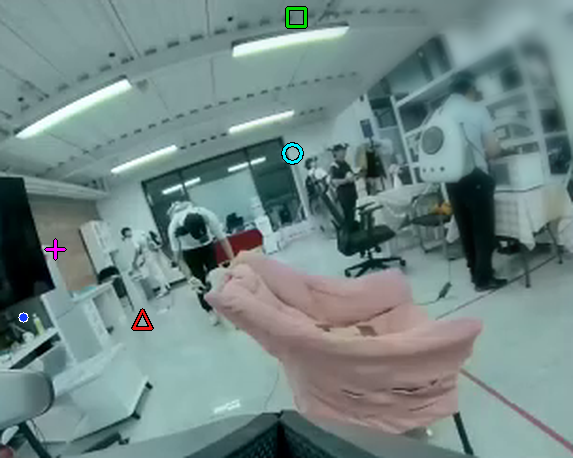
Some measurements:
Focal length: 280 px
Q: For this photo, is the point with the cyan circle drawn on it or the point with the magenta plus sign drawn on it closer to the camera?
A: the point with the magenta plus sign drawn on it
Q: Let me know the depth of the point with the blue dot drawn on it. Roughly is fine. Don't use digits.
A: two hundred seventeen centimetres
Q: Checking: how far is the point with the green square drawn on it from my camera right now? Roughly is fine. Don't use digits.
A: two hundred eighty-three centimetres
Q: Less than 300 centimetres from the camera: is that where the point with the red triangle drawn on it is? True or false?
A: false
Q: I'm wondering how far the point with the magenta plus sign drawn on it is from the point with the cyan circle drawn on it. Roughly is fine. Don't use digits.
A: four hundred seventy-two centimetres
